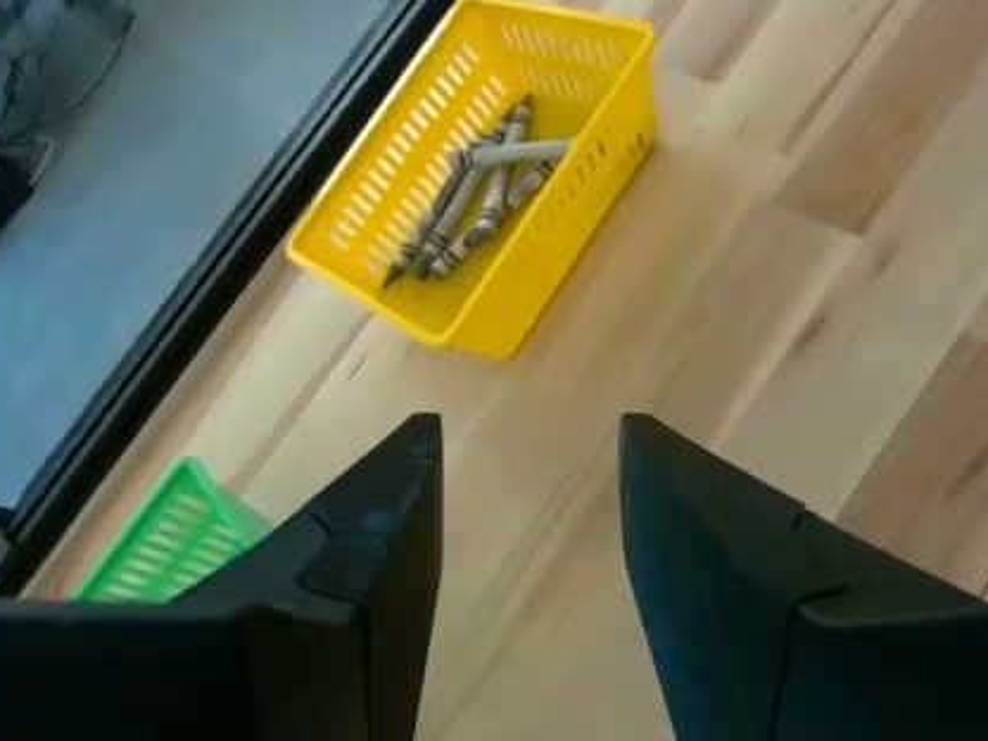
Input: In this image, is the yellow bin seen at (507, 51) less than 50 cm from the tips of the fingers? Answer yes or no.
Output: Yes.
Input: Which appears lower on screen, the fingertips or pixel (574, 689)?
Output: Pixel (574, 689).
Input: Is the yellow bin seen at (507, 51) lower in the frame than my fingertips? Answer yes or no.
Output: No.
